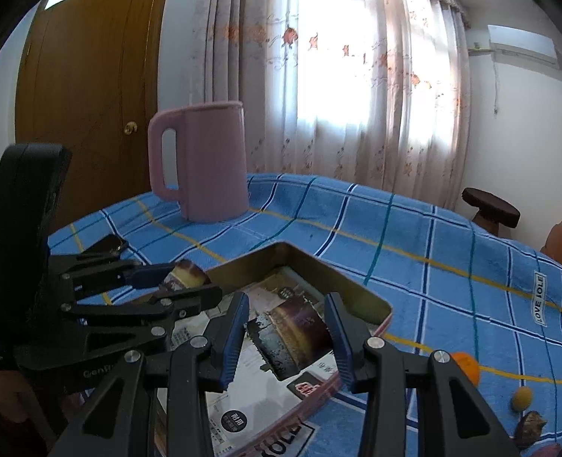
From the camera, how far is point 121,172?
837mm

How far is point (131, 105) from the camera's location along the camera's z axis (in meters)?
0.751

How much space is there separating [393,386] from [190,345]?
69mm

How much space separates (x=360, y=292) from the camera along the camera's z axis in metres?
0.192

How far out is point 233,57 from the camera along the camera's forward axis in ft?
2.515

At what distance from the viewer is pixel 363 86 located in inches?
42.31

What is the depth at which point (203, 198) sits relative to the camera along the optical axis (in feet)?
1.270

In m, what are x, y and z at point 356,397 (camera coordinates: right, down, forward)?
(0.058, 0.130, 0.136)

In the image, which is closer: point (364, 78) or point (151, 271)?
point (151, 271)

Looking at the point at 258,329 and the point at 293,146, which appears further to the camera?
the point at 293,146

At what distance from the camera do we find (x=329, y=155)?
3.903ft

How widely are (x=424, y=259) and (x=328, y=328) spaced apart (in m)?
0.272

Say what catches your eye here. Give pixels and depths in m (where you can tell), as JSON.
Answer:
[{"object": "dark fruit", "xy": [531, 427]}, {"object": "tin", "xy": [360, 297], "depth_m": 0.192}]

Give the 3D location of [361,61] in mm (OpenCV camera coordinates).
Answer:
(454, -967, 997)

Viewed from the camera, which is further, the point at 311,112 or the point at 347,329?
the point at 311,112

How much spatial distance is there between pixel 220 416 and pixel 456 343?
231 mm

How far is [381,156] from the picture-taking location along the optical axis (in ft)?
4.048

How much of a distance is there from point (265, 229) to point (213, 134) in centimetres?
18.3
